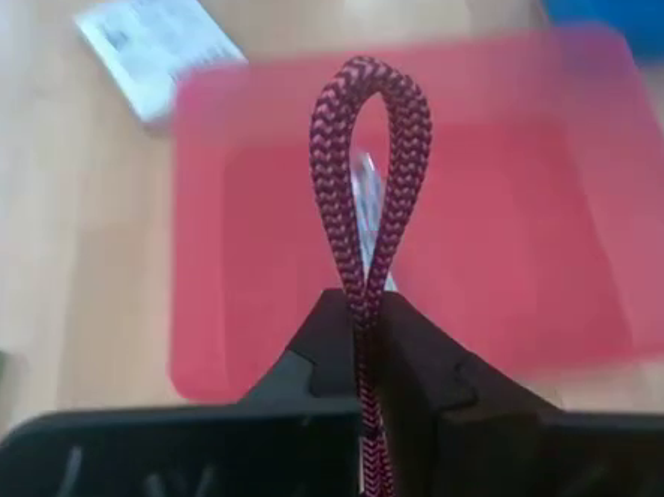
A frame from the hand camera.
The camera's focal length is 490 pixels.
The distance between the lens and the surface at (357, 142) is 326 millimetres.
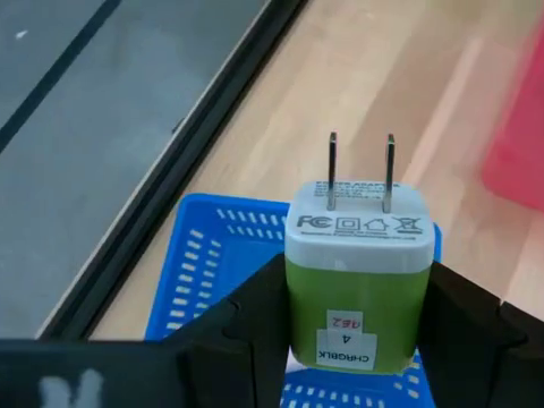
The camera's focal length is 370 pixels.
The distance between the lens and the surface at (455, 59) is 293 millimetres.
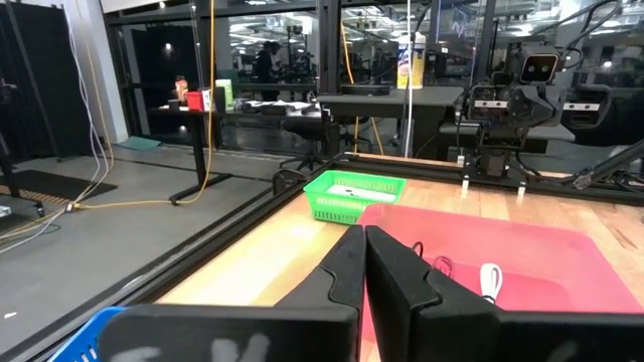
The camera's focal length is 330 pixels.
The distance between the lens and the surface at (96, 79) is 4159 millimetres.
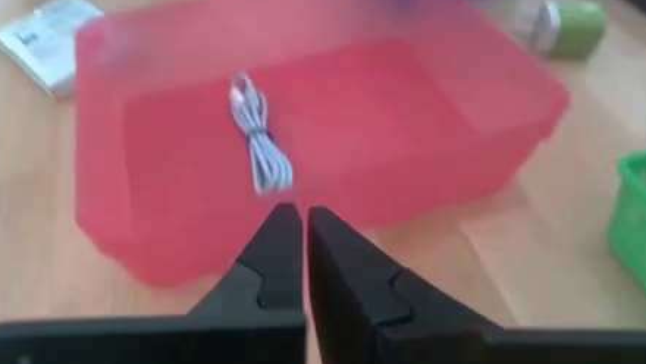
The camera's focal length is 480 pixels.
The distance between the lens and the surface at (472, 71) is 323 millimetres.
